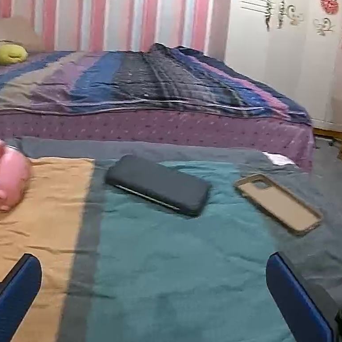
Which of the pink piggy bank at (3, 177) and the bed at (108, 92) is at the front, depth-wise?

The pink piggy bank, I think.

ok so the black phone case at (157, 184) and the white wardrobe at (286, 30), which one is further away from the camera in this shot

The white wardrobe is farther.

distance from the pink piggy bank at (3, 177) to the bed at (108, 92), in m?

My estimate is 0.716 m.

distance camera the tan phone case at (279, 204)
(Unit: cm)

Roughly 39.9 cm from the viewpoint.

